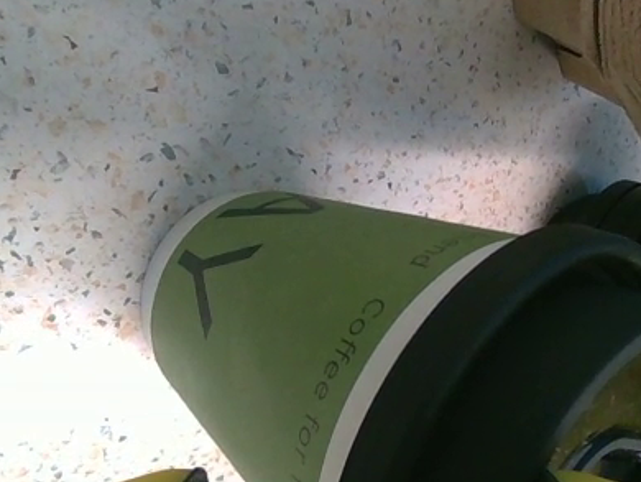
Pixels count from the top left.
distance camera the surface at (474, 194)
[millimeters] The camera is 252 mm from the surface at (474, 194).
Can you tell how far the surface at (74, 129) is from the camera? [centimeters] Depth: 15.4 cm.
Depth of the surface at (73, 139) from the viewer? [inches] The depth is 6.1 in.
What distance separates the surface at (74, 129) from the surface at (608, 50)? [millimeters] About 156 mm apart.
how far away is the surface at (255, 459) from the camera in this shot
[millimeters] About 117 mm from the camera.
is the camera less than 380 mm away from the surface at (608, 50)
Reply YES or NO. YES
